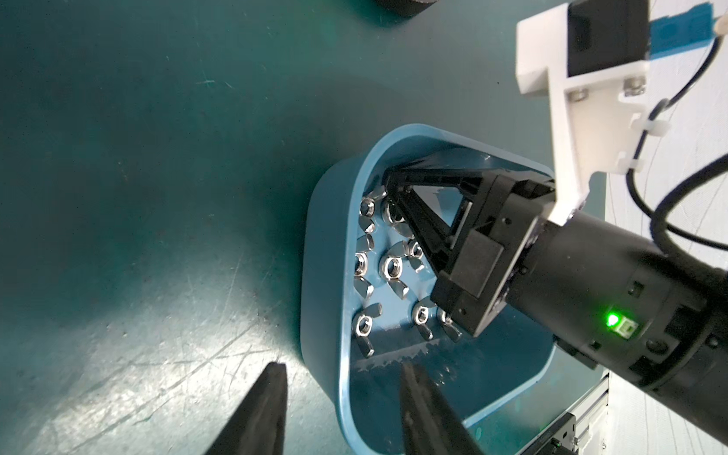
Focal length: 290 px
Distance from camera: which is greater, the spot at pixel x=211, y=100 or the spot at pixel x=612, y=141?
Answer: spot at pixel x=211, y=100
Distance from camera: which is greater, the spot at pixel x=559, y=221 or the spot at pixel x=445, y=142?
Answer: spot at pixel x=445, y=142
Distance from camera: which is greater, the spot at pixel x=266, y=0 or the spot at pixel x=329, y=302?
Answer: spot at pixel x=266, y=0
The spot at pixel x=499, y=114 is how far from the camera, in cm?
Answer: 31.7
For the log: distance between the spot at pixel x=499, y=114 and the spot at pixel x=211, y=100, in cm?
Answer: 28.7
